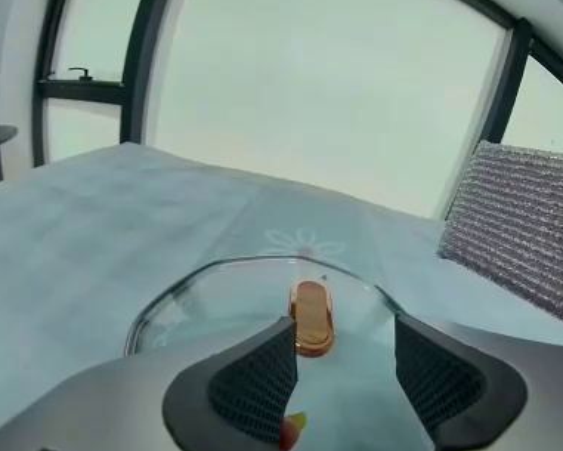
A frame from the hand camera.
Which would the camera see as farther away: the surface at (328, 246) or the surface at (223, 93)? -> the surface at (223, 93)
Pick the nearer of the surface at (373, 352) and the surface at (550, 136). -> the surface at (373, 352)
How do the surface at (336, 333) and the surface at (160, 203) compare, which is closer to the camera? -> the surface at (336, 333)
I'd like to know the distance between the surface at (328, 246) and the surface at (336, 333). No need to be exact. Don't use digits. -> nineteen centimetres
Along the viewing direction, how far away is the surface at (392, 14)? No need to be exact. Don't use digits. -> sixty-four centimetres
